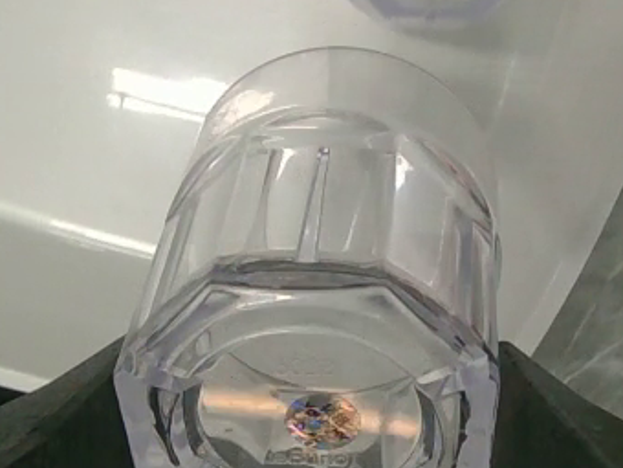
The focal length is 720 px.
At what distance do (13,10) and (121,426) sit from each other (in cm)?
23.8

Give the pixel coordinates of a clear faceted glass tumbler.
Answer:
(323, 294)

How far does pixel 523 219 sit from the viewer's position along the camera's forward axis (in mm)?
268

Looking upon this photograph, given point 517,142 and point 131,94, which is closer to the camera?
point 517,142

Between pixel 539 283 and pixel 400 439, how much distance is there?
0.141 metres

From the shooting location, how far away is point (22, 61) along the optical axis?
308 mm

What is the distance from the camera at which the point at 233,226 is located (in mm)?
122

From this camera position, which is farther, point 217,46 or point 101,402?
point 217,46

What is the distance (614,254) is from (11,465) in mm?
285

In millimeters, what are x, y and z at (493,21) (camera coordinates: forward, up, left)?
(279, 83, -72)

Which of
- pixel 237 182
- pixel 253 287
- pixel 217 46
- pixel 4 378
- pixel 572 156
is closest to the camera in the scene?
pixel 253 287

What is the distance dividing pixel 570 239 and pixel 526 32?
0.092 m

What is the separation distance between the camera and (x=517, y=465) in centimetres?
10.9

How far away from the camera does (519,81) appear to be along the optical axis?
0.925 ft

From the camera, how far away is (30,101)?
31.4 centimetres

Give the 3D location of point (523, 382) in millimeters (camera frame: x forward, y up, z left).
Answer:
(112, -24, -34)

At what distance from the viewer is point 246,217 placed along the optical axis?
0.402ft

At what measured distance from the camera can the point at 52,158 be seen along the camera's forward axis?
0.323 meters
